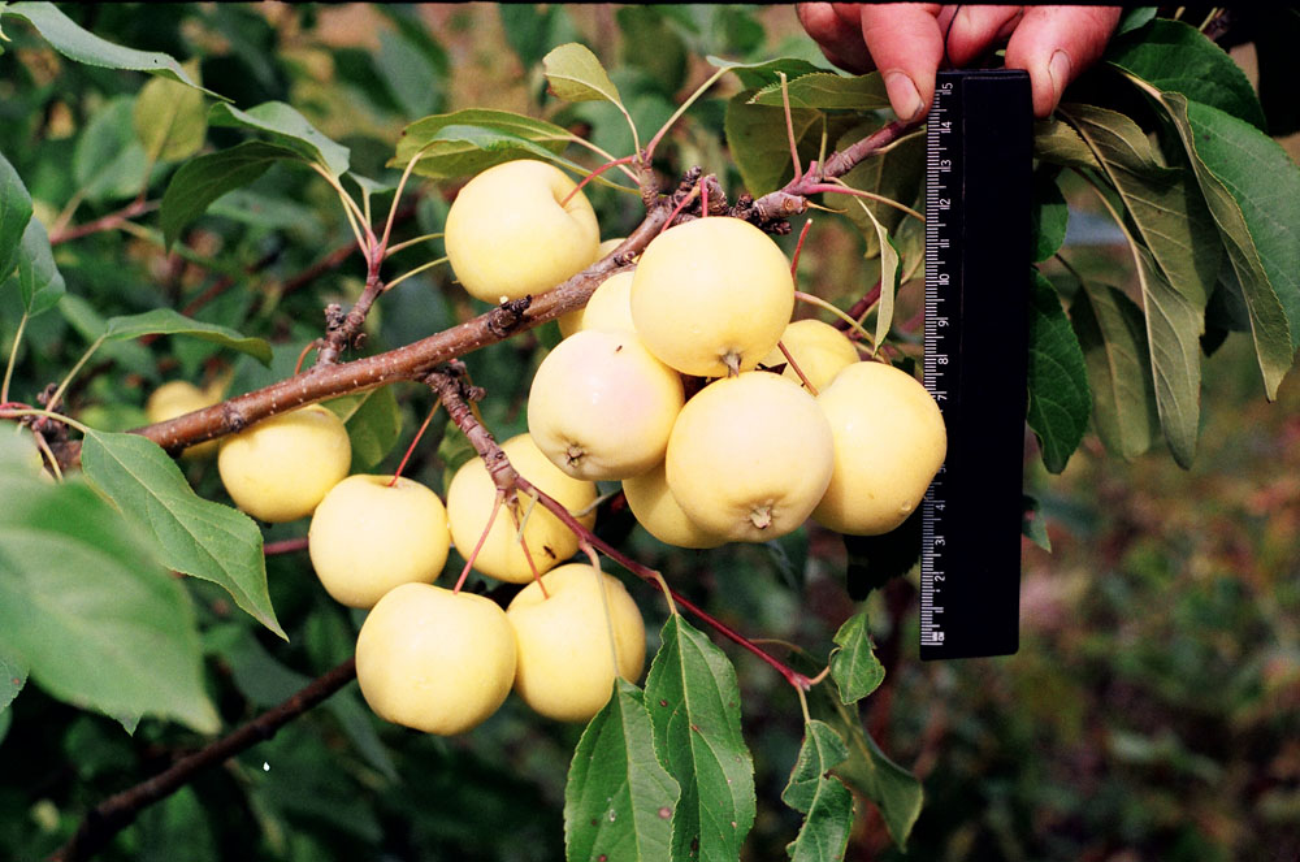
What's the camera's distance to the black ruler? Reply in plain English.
The depth is 39.6 centimetres.
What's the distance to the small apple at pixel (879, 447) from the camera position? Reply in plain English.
Maybe 35.3 centimetres.
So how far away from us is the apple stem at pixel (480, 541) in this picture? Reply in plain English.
38.9 centimetres.
